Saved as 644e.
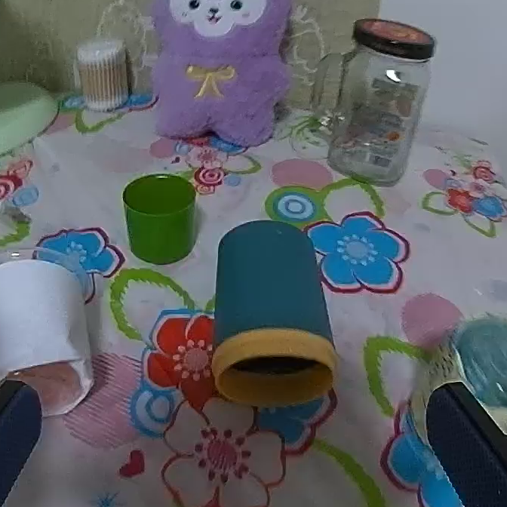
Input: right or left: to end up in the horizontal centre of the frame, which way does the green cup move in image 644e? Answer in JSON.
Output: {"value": "right"}
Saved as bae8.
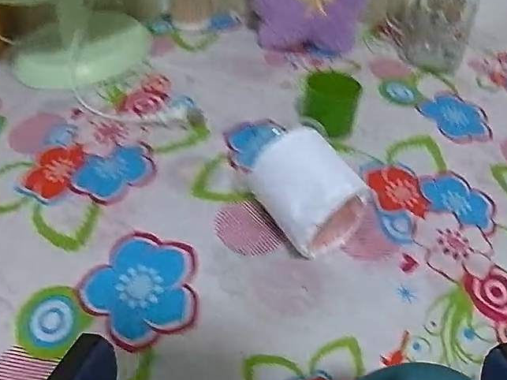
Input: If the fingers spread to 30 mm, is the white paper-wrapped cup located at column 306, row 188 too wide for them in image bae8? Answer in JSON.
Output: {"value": true}
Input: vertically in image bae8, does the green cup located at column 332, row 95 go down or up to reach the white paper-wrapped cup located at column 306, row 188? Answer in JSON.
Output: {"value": "down"}
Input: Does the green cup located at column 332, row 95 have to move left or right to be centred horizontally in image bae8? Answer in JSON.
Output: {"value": "left"}
